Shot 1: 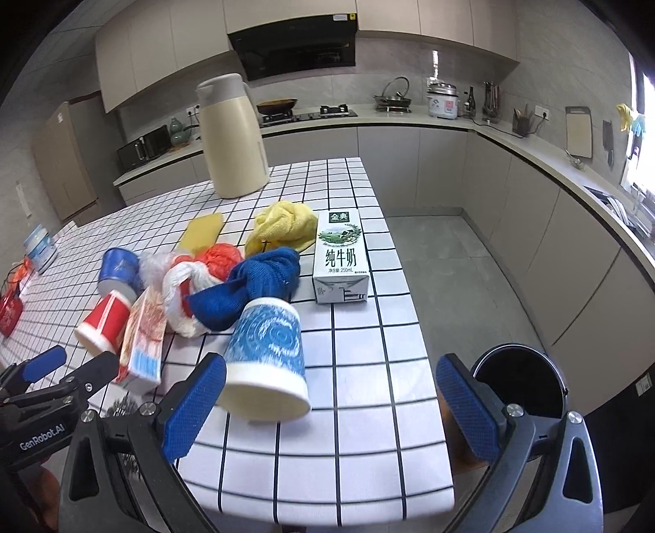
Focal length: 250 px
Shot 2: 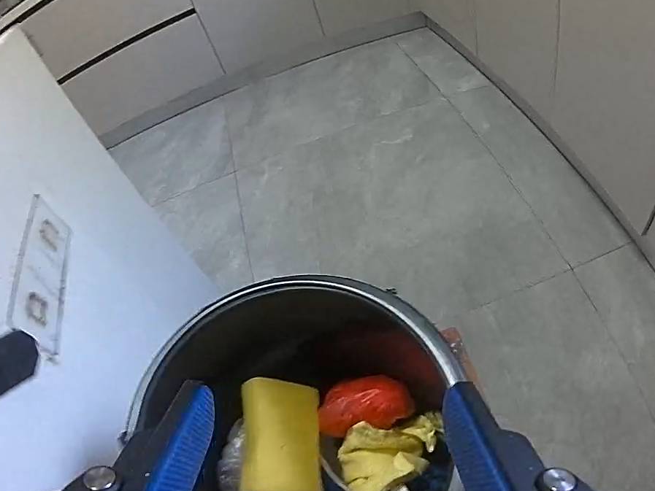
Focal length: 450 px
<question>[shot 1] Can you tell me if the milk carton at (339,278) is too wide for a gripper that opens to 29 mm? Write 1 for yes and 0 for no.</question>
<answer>1</answer>
